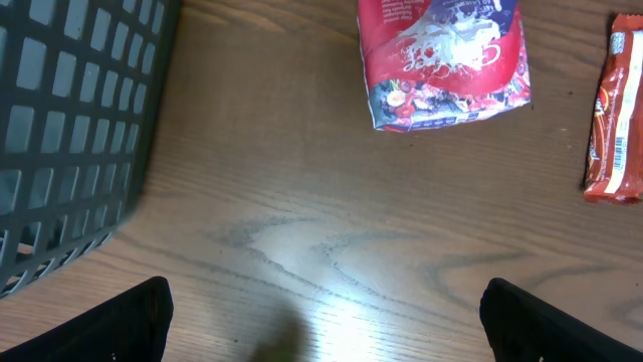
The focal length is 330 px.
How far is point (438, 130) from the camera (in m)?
0.327
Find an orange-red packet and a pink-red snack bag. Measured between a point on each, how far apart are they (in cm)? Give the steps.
Orange-red packet: pixel (615, 166), depth ≈ 30.2 cm
Pink-red snack bag: pixel (445, 51), depth ≈ 26.2 cm
Difference in the image plane ≈ 19.7 cm
Depth difference = 30.2 - 26.2 = 4.0 cm
Straight-line distance = √(difference in the image plane² + depth difference²) = √(19.7² + 4.0²) = 20.1 cm
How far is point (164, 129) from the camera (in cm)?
34.4
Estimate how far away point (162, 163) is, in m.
0.346
